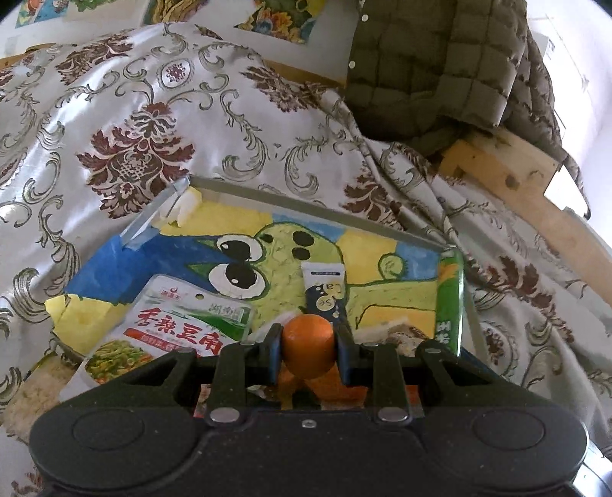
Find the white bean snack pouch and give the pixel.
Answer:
(168,329)
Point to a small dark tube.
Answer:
(325,291)
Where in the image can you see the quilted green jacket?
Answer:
(432,65)
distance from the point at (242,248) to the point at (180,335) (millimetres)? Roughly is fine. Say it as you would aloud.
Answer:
one hundred thirty-four millimetres
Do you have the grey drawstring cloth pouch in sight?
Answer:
no
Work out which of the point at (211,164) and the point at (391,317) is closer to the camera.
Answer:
the point at (391,317)
